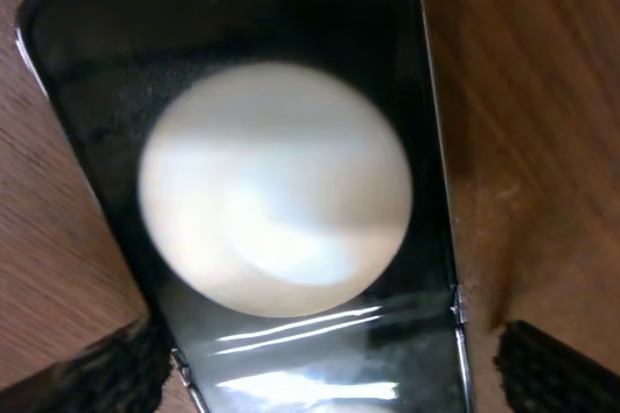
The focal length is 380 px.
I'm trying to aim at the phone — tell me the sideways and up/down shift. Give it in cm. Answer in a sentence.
In the wrist camera view, aligning the jaws with the phone takes a move of 4.0 cm to the left and 6.7 cm up.
